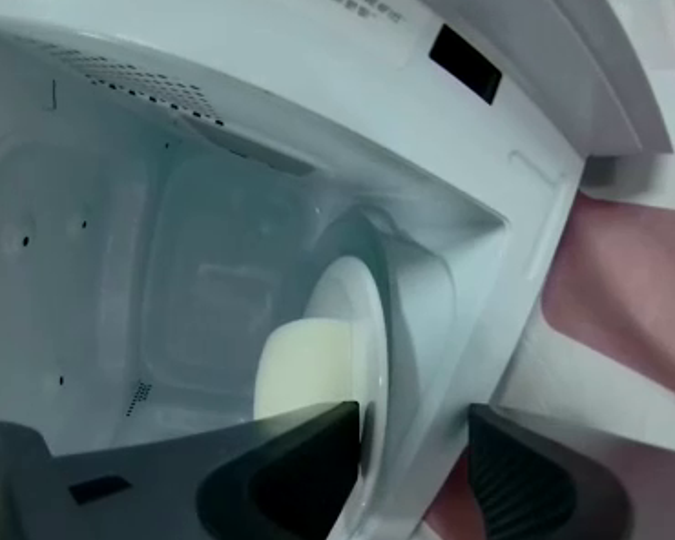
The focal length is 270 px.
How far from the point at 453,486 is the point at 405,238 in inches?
5.25

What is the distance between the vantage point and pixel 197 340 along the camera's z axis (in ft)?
1.024

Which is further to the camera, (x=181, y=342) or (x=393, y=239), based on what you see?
(x=181, y=342)

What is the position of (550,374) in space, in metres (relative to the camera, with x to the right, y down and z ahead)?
(0.084, 0.044, 0.086)

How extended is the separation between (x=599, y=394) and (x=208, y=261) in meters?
0.326

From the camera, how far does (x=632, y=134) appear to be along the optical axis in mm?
49

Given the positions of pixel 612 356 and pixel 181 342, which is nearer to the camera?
pixel 612 356

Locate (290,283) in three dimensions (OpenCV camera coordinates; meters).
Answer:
(-0.052, 0.015, 0.320)

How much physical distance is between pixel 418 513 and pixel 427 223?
140 millimetres

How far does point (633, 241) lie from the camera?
63 millimetres

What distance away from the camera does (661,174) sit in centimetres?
5.5

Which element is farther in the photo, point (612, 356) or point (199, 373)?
point (199, 373)

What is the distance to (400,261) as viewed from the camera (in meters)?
0.126

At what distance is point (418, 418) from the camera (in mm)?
92

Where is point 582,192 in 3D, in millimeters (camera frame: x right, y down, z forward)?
(105, -36, 88)

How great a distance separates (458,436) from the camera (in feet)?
0.307

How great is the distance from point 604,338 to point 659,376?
0.025 metres

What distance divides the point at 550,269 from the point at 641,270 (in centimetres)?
3.9

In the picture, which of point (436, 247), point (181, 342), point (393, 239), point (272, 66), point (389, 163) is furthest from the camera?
point (181, 342)

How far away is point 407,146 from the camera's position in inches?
2.31

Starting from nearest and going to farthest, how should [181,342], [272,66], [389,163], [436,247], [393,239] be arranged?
[272,66]
[389,163]
[436,247]
[393,239]
[181,342]

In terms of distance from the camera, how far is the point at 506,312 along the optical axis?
82 mm

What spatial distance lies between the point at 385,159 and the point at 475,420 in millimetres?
89
